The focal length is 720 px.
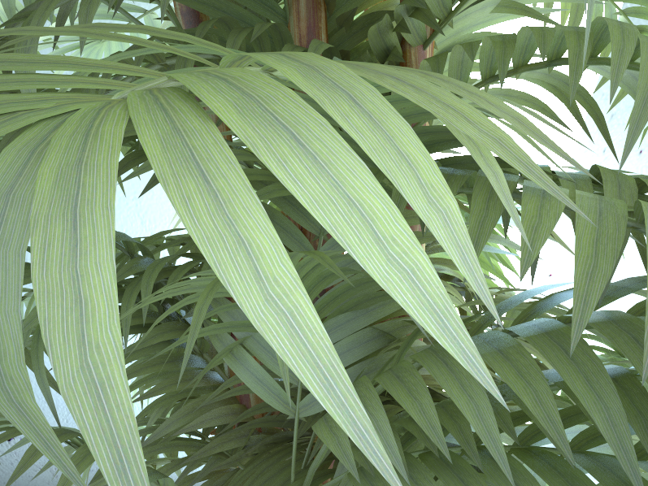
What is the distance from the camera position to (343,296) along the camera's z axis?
419 mm

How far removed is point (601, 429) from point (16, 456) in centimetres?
228

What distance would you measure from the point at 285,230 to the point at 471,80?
0.63 feet

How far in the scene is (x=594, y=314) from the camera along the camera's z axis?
0.29 m

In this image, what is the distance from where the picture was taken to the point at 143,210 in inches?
64.9

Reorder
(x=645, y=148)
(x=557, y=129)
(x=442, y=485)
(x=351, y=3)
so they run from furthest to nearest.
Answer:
1. (x=645, y=148)
2. (x=351, y=3)
3. (x=442, y=485)
4. (x=557, y=129)

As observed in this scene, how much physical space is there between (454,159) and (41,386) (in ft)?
0.94

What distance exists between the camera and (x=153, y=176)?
513mm

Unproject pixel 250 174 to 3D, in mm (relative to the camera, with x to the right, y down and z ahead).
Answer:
(-45, -41, 435)

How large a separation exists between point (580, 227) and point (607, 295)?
0.08m

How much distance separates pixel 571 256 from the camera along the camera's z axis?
194 cm

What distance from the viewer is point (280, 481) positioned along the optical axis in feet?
1.50

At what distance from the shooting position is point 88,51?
0.81 metres

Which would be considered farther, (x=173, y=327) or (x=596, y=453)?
(x=173, y=327)

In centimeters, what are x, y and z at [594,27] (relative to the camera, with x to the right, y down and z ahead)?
(15, -12, 39)

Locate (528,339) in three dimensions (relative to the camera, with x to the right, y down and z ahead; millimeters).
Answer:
(83, 39, 293)

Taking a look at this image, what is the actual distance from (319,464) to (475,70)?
1.03ft

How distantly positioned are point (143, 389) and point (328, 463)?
10.7 inches

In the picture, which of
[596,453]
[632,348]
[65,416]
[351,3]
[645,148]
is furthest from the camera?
[65,416]

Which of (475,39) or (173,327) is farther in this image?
(475,39)

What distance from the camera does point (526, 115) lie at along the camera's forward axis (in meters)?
1.96

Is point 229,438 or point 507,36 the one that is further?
point 229,438

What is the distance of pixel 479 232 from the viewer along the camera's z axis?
284mm
